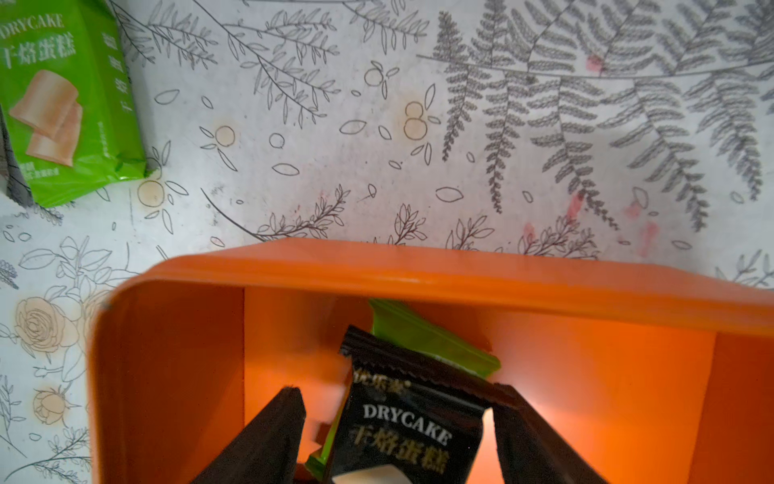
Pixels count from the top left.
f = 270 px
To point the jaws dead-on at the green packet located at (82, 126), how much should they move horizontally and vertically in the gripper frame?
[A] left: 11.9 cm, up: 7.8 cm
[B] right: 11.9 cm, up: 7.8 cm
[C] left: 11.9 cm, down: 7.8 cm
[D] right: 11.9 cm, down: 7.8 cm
[A] left: 11.9 cm, up: 7.8 cm
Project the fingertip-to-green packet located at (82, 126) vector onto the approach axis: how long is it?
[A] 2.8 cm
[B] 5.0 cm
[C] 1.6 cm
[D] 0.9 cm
[B] 5.0 cm
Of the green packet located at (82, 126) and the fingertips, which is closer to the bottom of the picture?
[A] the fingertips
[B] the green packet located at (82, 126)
[A] the fingertips
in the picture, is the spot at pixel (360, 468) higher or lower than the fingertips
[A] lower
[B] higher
[A] lower
